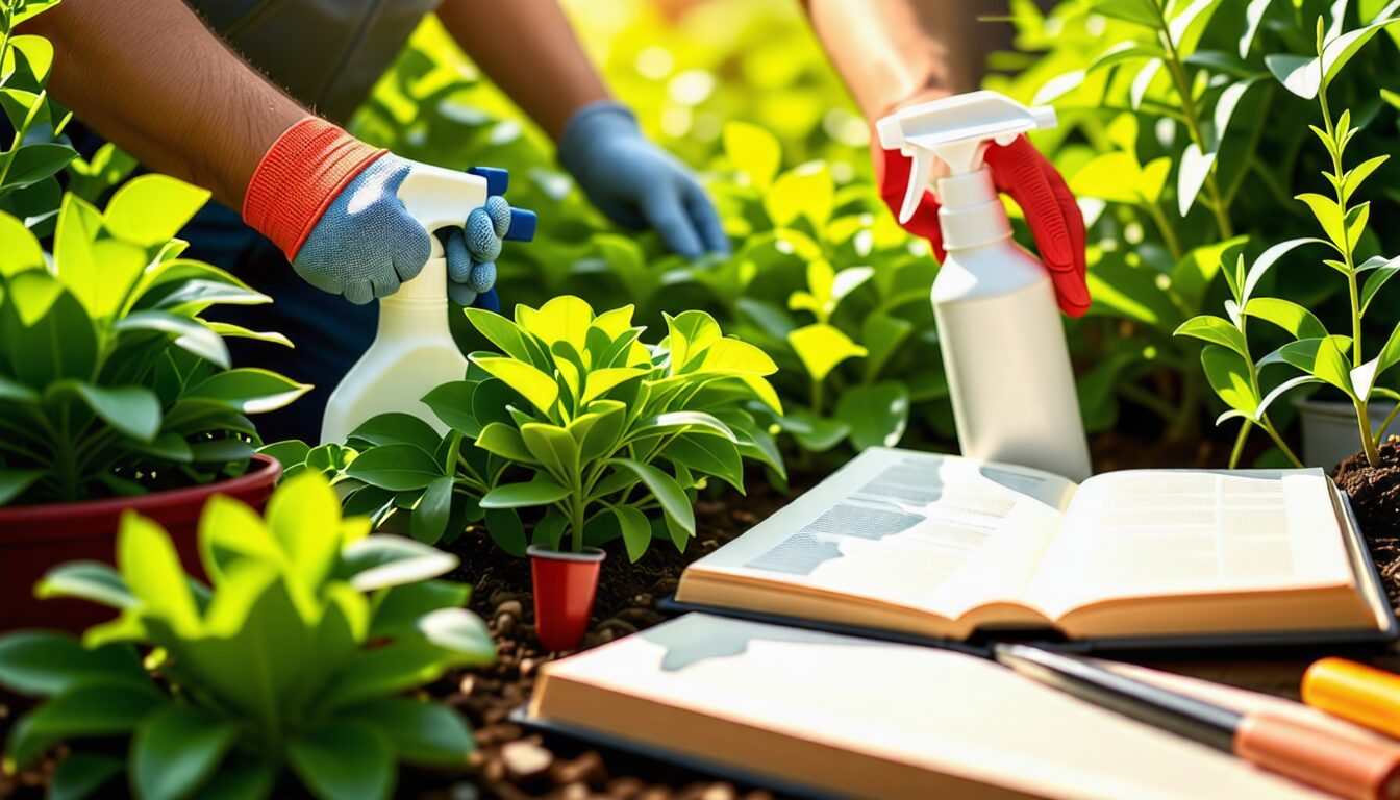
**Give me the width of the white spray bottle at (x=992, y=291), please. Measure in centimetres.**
Maybe 7.0cm.

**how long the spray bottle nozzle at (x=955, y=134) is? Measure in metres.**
0.100m or so.

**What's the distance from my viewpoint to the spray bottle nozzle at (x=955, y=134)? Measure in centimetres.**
It's about 98.6cm away.

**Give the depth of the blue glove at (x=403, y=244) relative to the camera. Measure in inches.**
Its depth is about 36.9in.

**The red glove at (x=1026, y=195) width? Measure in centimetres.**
8.9cm, roughly.

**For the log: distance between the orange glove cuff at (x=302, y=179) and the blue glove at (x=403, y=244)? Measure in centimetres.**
Somewhere around 7.6cm.

